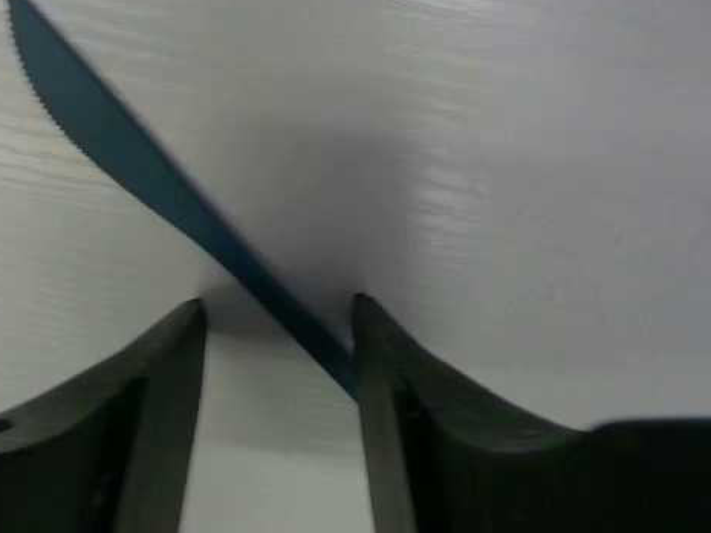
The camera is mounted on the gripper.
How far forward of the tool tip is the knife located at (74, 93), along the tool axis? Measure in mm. 29
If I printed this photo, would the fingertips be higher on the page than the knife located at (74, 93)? No
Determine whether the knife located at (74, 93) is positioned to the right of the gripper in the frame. No
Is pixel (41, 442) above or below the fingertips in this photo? Below
